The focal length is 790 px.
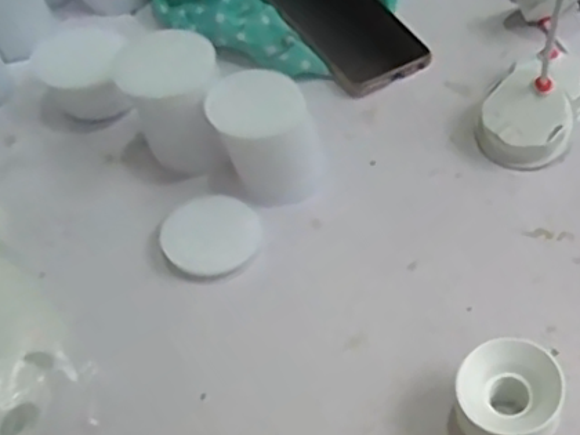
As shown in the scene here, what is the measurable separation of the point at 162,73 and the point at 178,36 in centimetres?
2.8

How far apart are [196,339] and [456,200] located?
7.52 inches

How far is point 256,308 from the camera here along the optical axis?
0.51m

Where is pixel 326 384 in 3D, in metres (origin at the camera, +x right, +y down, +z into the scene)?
(0.022, 0.098, 0.468)

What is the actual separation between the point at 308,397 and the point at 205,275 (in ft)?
0.36

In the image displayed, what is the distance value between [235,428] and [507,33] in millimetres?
380

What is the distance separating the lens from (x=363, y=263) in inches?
20.35

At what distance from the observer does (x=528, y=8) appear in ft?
2.02

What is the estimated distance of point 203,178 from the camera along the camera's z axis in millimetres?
593

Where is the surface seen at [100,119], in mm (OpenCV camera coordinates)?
(-129, -68, 628)

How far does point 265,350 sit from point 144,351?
7.2cm

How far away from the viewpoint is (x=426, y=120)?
58.9 cm

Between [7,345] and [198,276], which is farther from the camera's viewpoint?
[198,276]

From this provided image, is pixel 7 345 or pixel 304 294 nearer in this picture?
pixel 7 345

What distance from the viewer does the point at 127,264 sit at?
0.55 meters

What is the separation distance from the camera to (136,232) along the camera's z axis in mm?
561

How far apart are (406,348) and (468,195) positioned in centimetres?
12.6

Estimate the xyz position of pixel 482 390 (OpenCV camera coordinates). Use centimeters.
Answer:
(10.1, 9.2, 40.8)

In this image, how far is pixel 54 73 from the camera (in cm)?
60.1

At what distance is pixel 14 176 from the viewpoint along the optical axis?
0.61m
